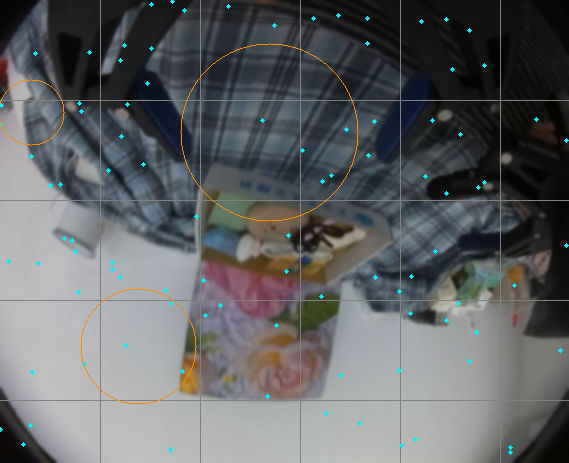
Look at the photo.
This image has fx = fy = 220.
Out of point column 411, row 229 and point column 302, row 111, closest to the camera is point column 302, row 111.
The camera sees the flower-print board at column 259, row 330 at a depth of 14.2 inches.
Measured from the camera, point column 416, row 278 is 15.1 inches away.
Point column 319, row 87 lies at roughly 5.7 inches from the camera.
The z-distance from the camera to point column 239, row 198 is 10.1 inches.
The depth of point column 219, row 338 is 13.0 inches.
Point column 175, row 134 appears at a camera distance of 3.4 inches.
